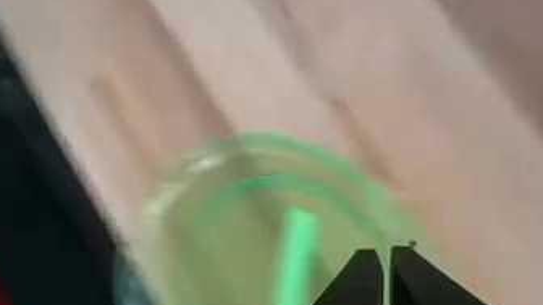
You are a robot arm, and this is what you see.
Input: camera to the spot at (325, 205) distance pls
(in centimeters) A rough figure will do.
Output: 19
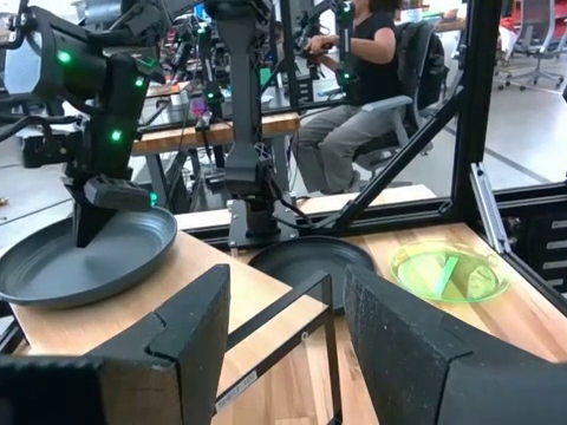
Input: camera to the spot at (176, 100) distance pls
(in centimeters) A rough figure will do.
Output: 198
